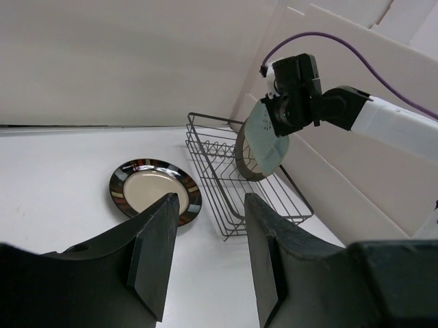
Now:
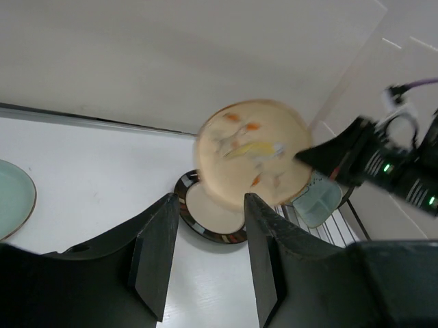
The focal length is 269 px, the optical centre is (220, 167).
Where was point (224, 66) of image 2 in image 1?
[139, 50]
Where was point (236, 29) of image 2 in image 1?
[143, 9]
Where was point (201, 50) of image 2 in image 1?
[109, 35]
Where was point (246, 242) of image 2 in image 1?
[193, 222]
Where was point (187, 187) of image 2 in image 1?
[123, 181]
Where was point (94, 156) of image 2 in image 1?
[9, 168]
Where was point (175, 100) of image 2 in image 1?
[92, 92]
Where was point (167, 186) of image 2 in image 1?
[100, 184]
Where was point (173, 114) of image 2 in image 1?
[94, 108]
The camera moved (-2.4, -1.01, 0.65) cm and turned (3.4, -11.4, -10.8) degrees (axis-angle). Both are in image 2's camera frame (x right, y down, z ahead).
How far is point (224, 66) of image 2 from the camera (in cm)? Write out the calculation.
In image 1: (139, 50)
Lens distortion: small
Corrected for the turn = (139, 50) rotated by (-3.4, 11.4, 10.8) degrees = (216, 64)
Shift in x = 216 - 224 = -8 px, too small to triangulate
Estimated depth: about 73.2 cm
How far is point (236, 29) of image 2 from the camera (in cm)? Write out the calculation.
In image 1: (143, 9)
Lens distortion: small
Corrected for the turn = (143, 9) rotated by (-3.4, 11.4, 10.8) degrees = (227, 27)
Shift in x = 227 - 236 = -9 px, too small to triangulate
Estimated depth: about 66.8 cm
